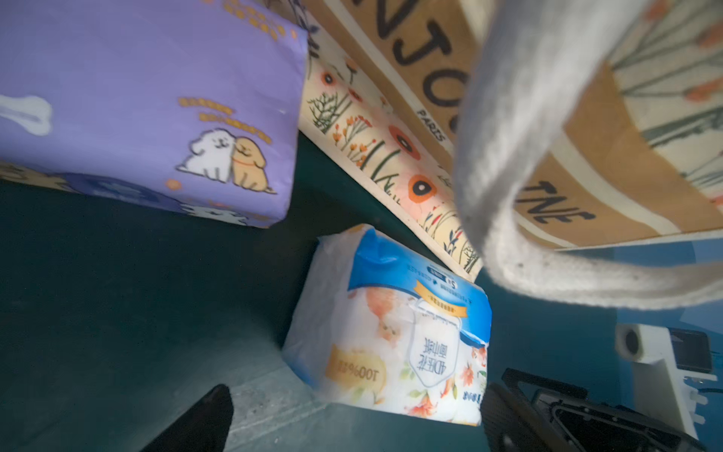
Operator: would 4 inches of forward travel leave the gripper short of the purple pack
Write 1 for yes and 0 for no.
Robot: 0
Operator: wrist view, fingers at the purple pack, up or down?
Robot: Go up.
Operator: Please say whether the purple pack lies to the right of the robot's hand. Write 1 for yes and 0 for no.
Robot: 0
